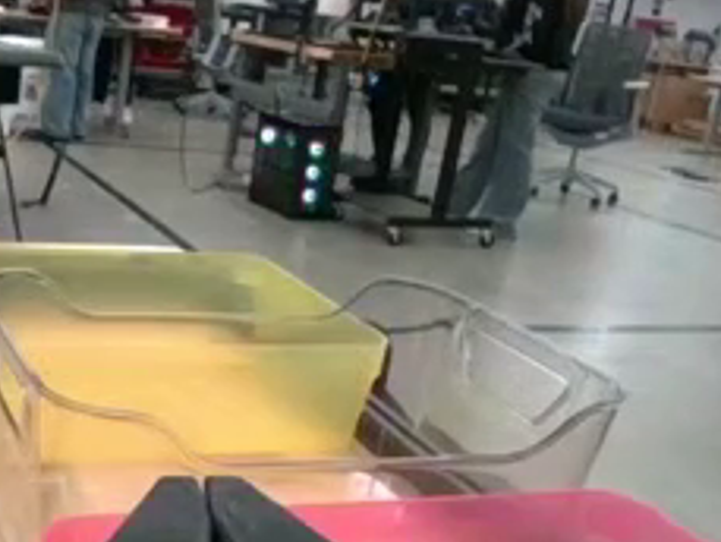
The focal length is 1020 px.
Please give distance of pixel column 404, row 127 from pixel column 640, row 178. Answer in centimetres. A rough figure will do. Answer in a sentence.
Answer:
The direct distance between pixel column 404, row 127 and pixel column 640, row 178 works out to 188 cm.
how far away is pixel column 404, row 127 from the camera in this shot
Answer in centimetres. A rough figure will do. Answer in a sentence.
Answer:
The camera is separated from pixel column 404, row 127 by 583 cm.
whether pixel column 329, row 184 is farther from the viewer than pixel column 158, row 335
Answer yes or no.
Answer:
Yes.
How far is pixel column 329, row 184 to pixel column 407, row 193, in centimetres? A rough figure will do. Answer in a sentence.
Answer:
The distance separating pixel column 329, row 184 and pixel column 407, row 193 is roughly 46 cm.
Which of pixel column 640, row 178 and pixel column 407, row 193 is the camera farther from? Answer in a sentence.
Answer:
In terms of distance to the camera, between pixel column 640, row 178 and pixel column 407, row 193 the larger belongs to pixel column 640, row 178.
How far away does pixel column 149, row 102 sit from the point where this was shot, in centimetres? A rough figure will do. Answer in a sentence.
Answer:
Pixel column 149, row 102 appears at a camera distance of 616 cm.
